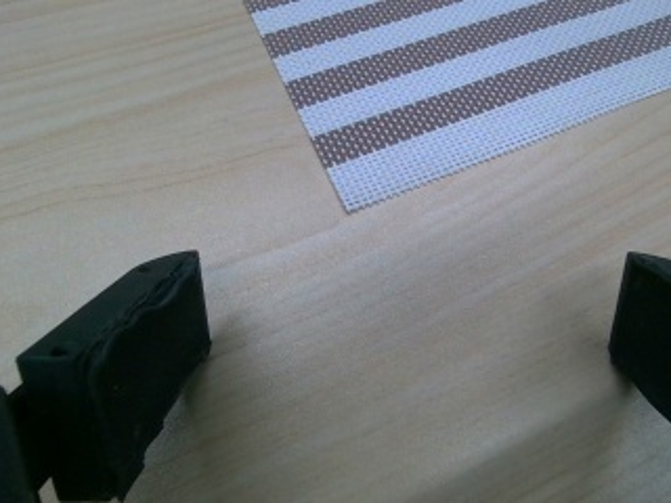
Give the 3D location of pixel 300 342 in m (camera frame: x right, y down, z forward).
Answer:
(-0.007, 0.020, 0.101)

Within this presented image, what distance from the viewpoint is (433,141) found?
123 millimetres

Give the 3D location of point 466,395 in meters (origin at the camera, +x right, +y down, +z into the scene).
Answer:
(0.028, 0.030, 0.093)

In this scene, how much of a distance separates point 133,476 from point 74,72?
0.127 meters

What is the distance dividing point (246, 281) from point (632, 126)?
0.371 feet

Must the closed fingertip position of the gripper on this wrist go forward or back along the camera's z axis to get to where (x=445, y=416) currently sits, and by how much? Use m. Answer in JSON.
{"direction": "back", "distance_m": 0.021}

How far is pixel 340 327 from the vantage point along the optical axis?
4.01 inches

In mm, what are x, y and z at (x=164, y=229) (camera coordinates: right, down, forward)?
(-42, -5, 117)

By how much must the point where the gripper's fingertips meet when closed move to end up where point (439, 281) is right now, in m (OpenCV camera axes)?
(0.006, 0.000, -0.008)

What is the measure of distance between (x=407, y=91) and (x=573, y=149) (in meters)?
0.049

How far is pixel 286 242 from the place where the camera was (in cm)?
11.3

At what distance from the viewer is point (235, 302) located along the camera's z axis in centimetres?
10.6

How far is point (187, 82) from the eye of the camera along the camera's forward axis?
139 mm

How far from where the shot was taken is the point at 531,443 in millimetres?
88

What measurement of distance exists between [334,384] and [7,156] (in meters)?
0.110

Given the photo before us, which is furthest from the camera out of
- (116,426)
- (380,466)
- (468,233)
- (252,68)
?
(252,68)

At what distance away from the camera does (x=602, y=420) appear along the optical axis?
0.089 m

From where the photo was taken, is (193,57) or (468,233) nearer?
(468,233)

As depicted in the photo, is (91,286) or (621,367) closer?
(621,367)

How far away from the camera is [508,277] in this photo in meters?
0.104

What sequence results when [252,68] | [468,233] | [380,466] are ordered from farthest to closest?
[252,68]
[468,233]
[380,466]

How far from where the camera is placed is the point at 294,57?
0.141 metres

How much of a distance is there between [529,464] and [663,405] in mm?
28

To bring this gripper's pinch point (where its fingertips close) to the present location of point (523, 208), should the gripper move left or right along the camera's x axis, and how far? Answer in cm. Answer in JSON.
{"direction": "right", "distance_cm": 2.9}

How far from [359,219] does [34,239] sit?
0.081m

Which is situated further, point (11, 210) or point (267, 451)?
point (11, 210)

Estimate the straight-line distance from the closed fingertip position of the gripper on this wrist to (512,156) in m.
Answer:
0.045
